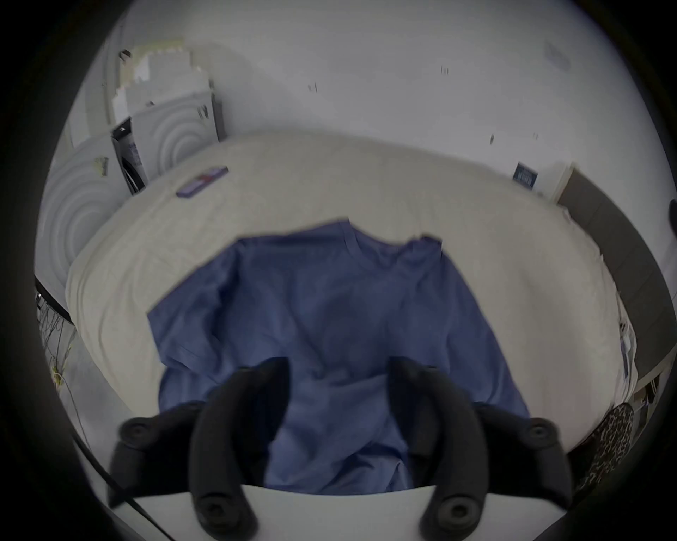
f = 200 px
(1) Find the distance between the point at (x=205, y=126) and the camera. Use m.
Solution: About 0.798 meters.
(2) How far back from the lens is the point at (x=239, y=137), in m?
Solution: About 0.867 meters.
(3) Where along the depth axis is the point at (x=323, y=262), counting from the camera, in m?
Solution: About 0.273 meters.
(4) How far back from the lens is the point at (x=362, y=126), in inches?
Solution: About 34.2 inches.
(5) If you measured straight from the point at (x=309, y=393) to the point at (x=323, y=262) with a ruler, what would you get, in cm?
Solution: About 16.7 centimeters.
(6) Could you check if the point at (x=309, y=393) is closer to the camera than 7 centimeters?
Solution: No.
